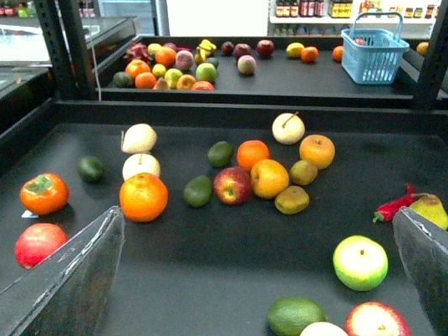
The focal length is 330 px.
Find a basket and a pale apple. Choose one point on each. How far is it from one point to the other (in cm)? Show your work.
Basket: pixel (371, 63), depth ≈ 132.1 cm
Pale apple: pixel (359, 258), depth ≈ 53.1 cm
Gap across the image ≈ 62.0 cm
Depth gap = 132.1 - 53.1 = 79.0 cm
Total distance = √(gap across the image² + depth gap²) = √(62.0² + 79.0²) = 100.4 cm
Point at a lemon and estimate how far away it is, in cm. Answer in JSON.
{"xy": [294, 49], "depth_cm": 166.7}
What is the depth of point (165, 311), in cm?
51.7
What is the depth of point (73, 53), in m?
0.994
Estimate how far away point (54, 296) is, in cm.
6.7
